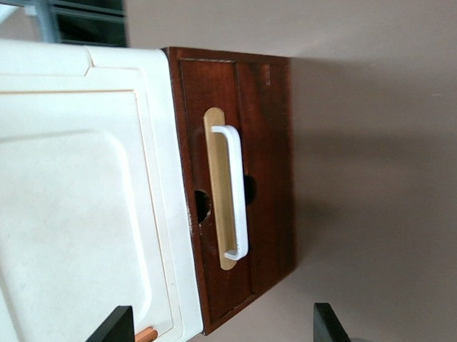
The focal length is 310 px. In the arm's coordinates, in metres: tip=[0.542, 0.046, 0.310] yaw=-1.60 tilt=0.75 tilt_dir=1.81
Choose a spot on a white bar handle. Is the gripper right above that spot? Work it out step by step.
White bar handle: at (236, 193)
Going straight down, the gripper lands at: (402, 171)
Error right in the image ≈ -0.137 m
Error up in the image ≈ -0.019 m
Image right, in the arm's axes = (cos(yaw), sin(yaw)) = (cos(-1.60), sin(-1.60)) = (-0.029, -1.000)
Image up, in the arm's axes = (-sin(yaw), cos(yaw)) = (1.000, -0.029)
Move = error right · image right + error up · image up = -0.137 · (-0.029, -1.000) + (-0.019) · (1.000, -0.029) = (-0.015, 0.138) m
Target = tip + move = (0.542, 0.046) + (-0.015, 0.138) = (0.527, 0.184) m
Length of the move = √((-0.015)² + 0.138²) = 0.139 m
Lined up (within 0.02 m)? 0.139 ≥ 0.02, so no
